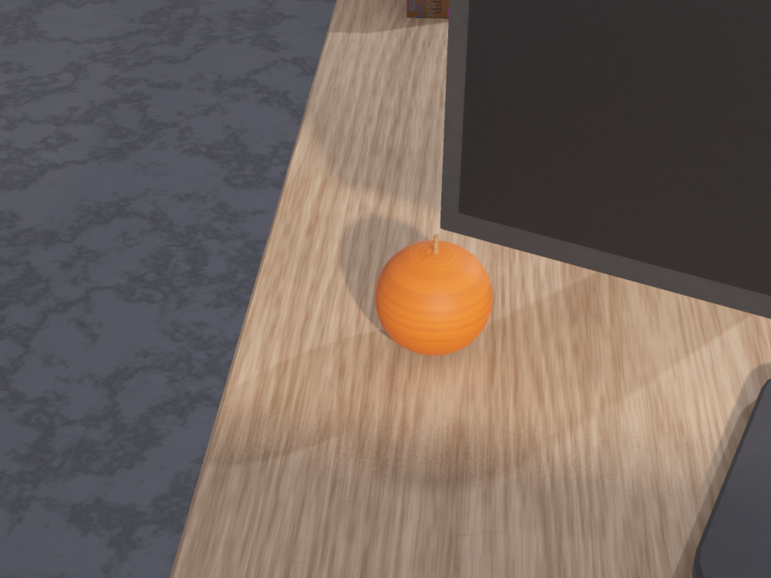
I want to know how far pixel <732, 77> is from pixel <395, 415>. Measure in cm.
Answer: 23.3
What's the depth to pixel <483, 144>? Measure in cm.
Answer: 55.1
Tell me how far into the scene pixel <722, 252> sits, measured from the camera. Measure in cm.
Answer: 52.6
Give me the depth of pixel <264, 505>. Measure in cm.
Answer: 57.3
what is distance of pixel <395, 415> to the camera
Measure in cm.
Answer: 62.3
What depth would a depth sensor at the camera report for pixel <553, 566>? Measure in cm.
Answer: 54.5
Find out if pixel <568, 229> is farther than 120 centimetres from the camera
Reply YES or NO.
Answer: NO
